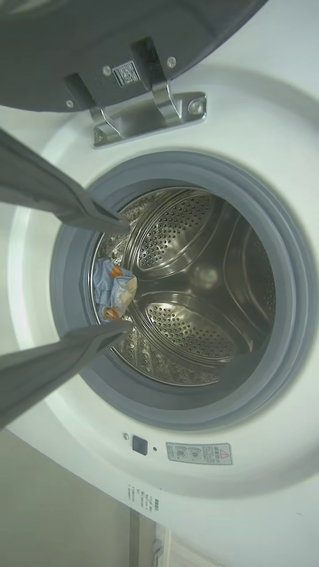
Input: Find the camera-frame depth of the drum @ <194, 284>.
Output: Approximately 22.7 inches.
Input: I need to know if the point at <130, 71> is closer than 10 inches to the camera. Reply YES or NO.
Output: YES
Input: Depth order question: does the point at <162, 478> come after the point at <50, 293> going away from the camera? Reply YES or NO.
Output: NO
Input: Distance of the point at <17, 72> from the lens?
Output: Depth: 7.3 inches.
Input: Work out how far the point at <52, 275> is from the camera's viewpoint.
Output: 13.1 inches from the camera.
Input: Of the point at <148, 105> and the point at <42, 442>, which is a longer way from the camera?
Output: The point at <42, 442> is deeper.
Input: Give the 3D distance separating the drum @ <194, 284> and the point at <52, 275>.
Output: Around 13.7 inches.
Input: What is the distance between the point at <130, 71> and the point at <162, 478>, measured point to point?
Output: That's roughly 17.4 inches.
